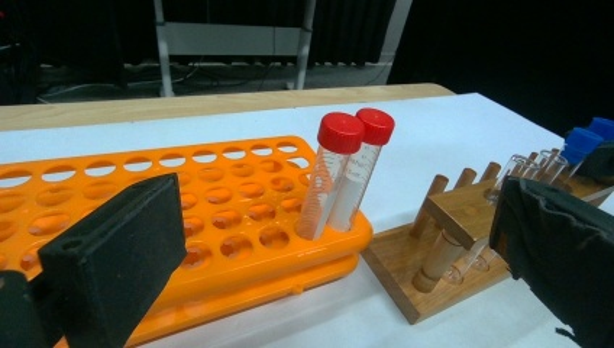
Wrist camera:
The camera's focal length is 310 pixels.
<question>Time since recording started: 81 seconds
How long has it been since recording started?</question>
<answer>81 seconds</answer>
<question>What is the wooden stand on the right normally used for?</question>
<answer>Holding test tubes</answer>
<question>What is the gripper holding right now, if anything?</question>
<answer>Nothing</answer>
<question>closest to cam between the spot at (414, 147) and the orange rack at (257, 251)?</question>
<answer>The orange rack at (257, 251)</answer>
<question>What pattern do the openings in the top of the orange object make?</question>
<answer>The round holes are laid out in a regular grid of rows.</answer>
